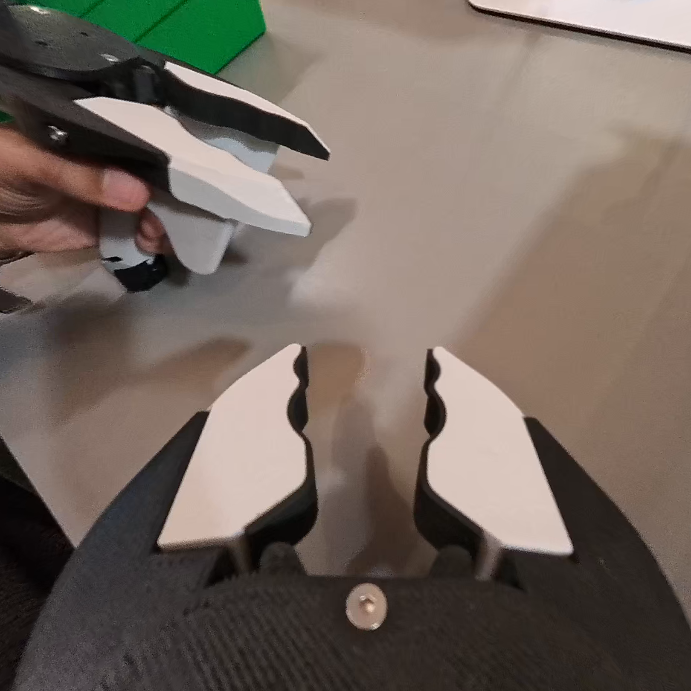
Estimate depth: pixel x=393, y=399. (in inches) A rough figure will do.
Depth: 7 inches.
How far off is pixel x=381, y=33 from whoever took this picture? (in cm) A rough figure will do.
Around 31 centimeters.
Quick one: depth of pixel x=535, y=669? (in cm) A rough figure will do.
4 centimeters or so.
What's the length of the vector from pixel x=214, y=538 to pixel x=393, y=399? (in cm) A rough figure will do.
They're about 13 centimeters apart.
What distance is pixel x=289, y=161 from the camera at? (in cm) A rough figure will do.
About 27 centimeters from the camera.
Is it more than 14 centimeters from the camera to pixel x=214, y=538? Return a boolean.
False
